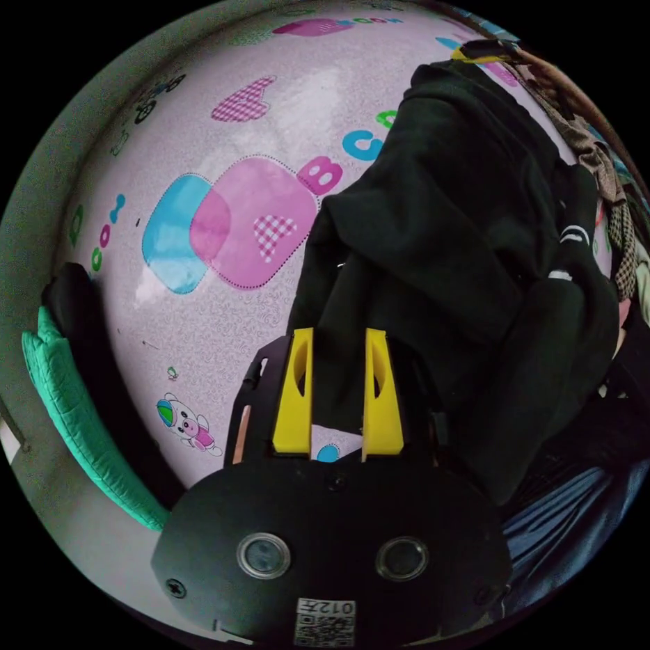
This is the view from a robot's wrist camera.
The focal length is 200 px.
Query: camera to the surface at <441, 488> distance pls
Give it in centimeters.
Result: 3.9cm
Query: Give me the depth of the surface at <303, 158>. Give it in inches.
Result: 6.3in
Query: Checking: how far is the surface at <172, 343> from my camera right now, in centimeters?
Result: 22.1cm
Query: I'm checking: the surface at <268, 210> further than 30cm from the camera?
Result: no
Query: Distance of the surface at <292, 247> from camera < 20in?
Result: yes
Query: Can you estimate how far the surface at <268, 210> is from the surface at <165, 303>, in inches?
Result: 6.9in
